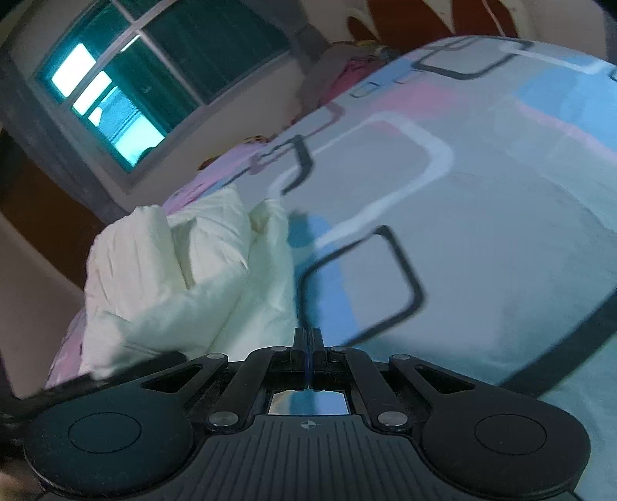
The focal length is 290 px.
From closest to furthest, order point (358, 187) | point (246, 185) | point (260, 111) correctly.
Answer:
point (358, 187), point (246, 185), point (260, 111)

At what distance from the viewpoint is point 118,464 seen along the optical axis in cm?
3.4

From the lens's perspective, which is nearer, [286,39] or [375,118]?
[375,118]

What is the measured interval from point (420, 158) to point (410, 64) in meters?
0.463

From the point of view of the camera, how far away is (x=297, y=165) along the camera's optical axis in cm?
48.3

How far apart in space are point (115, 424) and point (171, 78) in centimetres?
225.0

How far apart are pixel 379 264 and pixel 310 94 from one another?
153.9 cm

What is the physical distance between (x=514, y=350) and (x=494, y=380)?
0.023 metres

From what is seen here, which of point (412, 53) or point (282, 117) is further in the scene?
point (282, 117)

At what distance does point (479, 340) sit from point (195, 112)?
2153mm

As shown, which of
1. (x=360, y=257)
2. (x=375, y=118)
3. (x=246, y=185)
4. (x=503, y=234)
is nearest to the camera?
(x=503, y=234)

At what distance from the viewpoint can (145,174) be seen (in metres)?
1.856

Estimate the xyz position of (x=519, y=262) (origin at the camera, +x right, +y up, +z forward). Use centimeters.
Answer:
(14.9, 0.2, 16.7)

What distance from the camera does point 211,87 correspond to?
1.659 meters

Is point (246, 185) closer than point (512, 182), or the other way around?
point (512, 182)

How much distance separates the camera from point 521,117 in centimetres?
24.2

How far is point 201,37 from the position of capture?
4.653 feet

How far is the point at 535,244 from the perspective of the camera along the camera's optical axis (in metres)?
0.165

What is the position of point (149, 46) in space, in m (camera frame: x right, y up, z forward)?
(-1.150, 1.557, 1.339)

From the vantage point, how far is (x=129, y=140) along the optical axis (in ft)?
5.669

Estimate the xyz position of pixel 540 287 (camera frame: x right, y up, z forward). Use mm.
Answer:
(154, -14, 148)

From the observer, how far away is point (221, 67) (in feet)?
5.224

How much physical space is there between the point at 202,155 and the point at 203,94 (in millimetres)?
466
